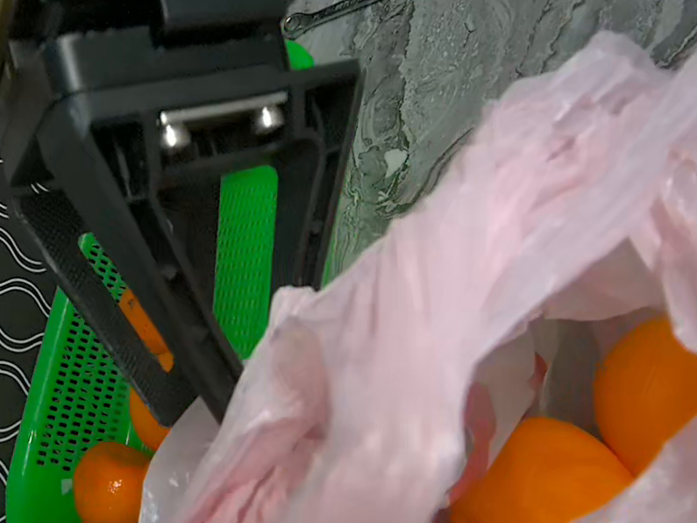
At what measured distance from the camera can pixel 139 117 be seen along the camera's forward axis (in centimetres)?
10.0

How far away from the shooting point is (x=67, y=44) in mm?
96

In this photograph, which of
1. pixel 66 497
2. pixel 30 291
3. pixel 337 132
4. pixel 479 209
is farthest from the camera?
pixel 30 291

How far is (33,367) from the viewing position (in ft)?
1.703

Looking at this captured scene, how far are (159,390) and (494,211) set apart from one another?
0.333 feet

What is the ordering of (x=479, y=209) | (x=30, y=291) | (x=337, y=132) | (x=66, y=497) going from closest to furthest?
(x=479, y=209), (x=337, y=132), (x=66, y=497), (x=30, y=291)

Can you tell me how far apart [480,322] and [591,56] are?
0.053 m

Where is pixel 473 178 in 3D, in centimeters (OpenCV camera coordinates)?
(1.8, -1.2, 10.1)

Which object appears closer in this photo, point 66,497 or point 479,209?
point 479,209

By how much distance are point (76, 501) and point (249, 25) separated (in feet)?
1.374

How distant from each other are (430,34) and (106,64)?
42.9 cm

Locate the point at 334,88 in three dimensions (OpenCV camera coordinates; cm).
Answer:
(-0.4, -3.4, 12.9)

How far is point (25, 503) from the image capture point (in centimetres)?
41.5

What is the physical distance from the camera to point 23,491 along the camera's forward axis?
419 millimetres

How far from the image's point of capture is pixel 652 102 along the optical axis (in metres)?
0.107

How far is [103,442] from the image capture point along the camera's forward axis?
0.485 meters

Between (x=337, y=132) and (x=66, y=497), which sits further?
(x=66, y=497)

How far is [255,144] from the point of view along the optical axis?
0.122 m

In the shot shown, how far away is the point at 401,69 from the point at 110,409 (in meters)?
0.366

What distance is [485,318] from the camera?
0.087 m

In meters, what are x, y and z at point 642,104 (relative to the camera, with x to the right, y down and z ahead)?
(0.042, -0.022, 0.107)

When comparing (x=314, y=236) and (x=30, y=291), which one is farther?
(x=30, y=291)
